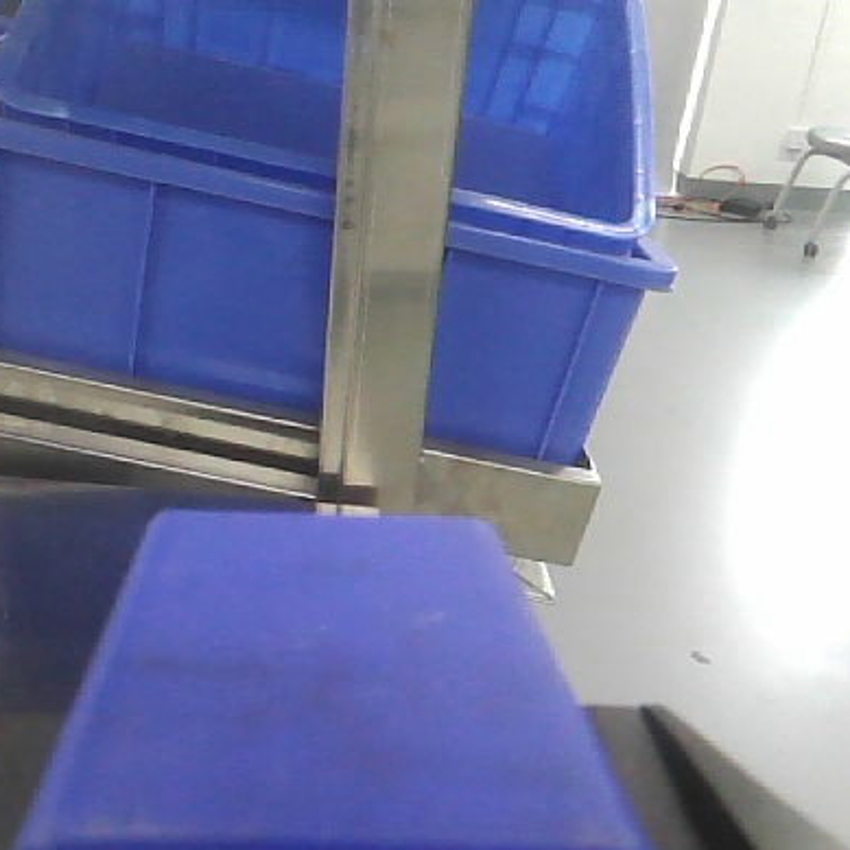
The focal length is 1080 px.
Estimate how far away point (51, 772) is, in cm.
7.7
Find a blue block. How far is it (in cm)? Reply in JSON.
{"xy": [331, 820], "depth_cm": 7.2}
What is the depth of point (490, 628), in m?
0.10
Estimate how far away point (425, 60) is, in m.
0.57
